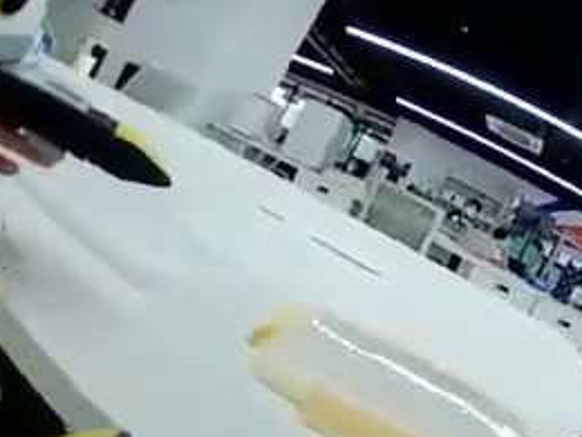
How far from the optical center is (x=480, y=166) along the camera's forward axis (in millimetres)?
4825

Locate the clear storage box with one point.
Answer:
(406, 411)

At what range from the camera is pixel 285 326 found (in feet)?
1.114

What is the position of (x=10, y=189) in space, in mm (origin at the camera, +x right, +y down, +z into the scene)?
(-225, -25, 327)

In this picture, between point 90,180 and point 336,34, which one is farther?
point 336,34

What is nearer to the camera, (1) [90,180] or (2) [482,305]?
(1) [90,180]

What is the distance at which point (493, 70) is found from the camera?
446.8 centimetres

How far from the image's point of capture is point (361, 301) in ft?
1.722

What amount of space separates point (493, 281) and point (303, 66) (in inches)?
142.98

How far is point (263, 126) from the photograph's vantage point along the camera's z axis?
10.577ft

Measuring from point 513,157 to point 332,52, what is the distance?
233.6cm

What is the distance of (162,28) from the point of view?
11.342 feet

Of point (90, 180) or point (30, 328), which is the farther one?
point (90, 180)

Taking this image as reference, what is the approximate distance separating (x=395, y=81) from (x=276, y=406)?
557.8cm

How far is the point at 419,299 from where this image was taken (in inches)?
26.61

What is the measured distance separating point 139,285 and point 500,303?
1.030 meters

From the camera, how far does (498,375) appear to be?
46.7 cm

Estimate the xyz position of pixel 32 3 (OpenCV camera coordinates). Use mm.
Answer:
(-143, -116, 208)
